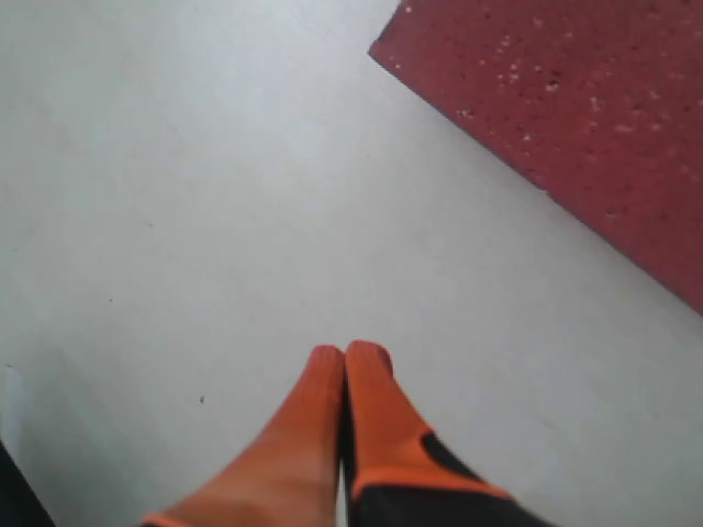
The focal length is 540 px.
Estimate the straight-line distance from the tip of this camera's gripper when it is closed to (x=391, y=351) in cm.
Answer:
14.4

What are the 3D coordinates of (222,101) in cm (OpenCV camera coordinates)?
(-7.0, -7.6, 29.7)

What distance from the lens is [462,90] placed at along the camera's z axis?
19.4 cm

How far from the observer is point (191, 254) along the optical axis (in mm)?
310

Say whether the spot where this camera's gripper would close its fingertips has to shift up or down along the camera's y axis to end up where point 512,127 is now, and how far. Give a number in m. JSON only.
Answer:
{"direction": "up", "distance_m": 0.070}

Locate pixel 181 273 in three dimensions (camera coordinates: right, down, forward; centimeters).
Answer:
(-9.7, 2.0, 31.4)

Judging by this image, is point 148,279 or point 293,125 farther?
point 148,279

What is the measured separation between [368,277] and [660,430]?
5.35 inches

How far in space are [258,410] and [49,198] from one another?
0.660 feet

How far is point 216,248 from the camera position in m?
0.30

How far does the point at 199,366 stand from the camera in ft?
1.02

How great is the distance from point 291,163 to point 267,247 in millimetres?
47

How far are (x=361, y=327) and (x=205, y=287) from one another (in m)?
0.10

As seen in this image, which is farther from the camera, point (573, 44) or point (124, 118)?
point (124, 118)

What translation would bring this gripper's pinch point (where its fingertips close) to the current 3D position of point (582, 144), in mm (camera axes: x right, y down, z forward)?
(76, -63, 58)

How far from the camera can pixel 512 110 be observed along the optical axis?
7.35 inches

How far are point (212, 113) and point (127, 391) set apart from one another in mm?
177

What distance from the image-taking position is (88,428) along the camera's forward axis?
350mm

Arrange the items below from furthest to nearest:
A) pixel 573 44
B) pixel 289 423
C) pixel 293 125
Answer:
pixel 293 125 > pixel 573 44 > pixel 289 423

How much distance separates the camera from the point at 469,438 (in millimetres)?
247

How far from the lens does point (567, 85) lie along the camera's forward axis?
17.9 centimetres

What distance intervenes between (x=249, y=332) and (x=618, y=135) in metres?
0.20

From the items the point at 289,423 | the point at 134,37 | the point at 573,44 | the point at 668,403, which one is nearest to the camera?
the point at 289,423

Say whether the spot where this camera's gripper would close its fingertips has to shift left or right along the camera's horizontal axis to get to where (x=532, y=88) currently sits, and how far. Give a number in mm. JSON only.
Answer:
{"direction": "right", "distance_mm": 62}

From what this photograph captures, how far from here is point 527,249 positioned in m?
0.23

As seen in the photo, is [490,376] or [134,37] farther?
[134,37]

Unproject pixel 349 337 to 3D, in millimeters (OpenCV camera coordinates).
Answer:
(0, 49, 270)
